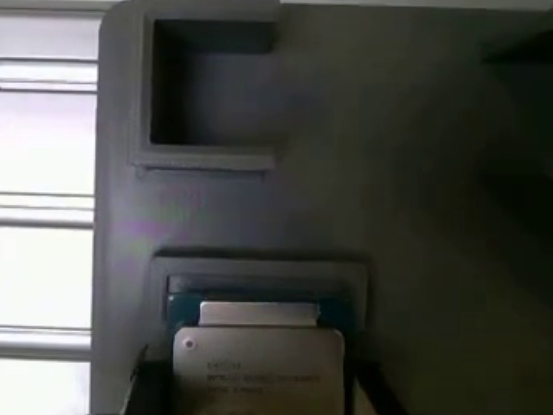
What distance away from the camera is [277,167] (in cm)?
17.7

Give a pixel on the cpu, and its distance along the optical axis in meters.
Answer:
(256, 395), 0.155 meters

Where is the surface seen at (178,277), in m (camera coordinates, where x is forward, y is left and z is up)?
(0.167, 0.026, -0.019)

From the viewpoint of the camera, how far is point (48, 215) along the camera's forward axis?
0.590ft

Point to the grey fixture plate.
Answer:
(444, 234)

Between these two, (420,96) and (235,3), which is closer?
(235,3)

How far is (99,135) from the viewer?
173 millimetres

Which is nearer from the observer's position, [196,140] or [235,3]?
[235,3]

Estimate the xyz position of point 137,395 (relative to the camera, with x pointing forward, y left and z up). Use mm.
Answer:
(136, 31, -41)

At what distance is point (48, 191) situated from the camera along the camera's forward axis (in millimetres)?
178

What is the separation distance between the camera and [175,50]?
6.53 inches

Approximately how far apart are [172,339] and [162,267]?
0.83 inches

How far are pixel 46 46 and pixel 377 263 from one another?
114 mm

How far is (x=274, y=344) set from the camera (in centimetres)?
15.7

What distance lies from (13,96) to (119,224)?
0.050m

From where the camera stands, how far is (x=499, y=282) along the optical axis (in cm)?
18.6

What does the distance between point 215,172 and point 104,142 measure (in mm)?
33

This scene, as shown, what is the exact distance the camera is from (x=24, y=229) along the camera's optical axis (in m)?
0.178
